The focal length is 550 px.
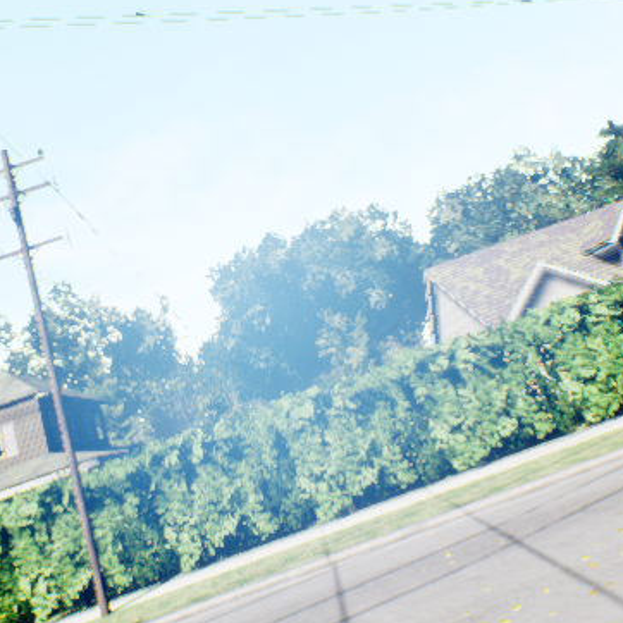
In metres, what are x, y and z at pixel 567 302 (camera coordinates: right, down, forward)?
(6.71, -0.36, 15.78)

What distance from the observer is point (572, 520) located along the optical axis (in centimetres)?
895

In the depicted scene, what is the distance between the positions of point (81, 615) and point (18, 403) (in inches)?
641

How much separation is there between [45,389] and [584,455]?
82.7ft

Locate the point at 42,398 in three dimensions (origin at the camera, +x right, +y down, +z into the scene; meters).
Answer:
(-13.81, 4.38, 27.17)

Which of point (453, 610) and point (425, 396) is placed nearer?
point (453, 610)

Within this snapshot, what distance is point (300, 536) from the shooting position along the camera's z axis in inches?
544

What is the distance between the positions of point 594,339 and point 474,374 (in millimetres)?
3425

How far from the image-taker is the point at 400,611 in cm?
762

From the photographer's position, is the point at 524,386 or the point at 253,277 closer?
the point at 524,386

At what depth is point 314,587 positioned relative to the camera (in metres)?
9.84

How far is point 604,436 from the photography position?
13459 millimetres

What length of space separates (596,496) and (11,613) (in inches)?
520

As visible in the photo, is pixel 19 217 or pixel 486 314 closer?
pixel 19 217

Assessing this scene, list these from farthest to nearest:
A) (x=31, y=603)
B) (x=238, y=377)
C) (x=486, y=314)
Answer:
(x=238, y=377) > (x=486, y=314) > (x=31, y=603)

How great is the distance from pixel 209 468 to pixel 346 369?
83.8ft

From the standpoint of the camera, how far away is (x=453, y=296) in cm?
2882

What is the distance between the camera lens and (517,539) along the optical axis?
8.92m

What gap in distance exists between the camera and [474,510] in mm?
11341

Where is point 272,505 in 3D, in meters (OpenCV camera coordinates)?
(-1.10, 4.86, 14.62)

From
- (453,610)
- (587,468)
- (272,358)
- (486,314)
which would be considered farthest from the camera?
(272,358)

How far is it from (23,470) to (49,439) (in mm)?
2272

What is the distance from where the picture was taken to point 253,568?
39.6 feet
